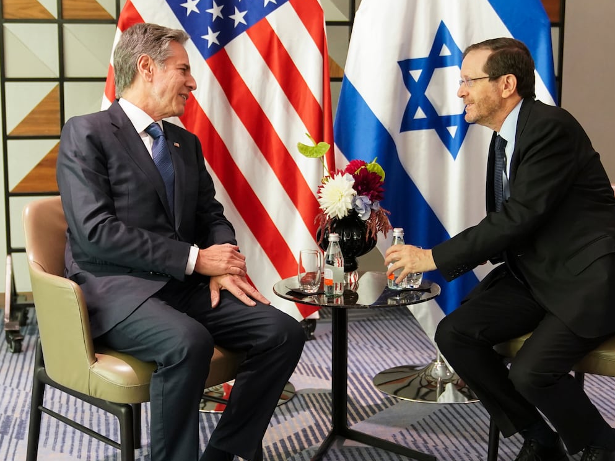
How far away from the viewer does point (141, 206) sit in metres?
2.82

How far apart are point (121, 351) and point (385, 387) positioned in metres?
1.65

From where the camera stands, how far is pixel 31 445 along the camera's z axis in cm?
292

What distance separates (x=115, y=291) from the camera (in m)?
2.67

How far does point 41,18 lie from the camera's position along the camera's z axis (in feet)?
15.2

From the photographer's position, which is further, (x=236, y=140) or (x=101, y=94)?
(x=101, y=94)

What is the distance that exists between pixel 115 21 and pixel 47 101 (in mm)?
584

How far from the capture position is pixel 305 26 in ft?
12.8

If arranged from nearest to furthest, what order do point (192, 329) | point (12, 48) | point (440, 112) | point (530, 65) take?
point (192, 329) → point (530, 65) → point (440, 112) → point (12, 48)

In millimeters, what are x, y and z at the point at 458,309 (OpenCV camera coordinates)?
(530, 276, 3024)

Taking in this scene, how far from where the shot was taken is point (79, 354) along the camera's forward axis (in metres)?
2.55

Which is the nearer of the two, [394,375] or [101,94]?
[394,375]

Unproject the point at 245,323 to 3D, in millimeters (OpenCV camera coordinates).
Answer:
(-196, 297, 2751)

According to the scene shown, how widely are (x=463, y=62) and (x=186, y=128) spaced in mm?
1353

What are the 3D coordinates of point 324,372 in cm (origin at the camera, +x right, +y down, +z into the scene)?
(8, 69, 420)

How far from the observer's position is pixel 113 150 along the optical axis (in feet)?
9.21

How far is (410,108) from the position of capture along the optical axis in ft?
12.6

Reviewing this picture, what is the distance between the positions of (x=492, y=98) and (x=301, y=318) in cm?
155

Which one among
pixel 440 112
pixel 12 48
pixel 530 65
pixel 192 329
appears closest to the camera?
pixel 192 329

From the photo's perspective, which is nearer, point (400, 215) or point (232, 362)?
point (232, 362)

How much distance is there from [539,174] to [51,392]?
232 cm

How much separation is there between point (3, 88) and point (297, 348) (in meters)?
2.45

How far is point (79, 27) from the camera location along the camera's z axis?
15.7 ft
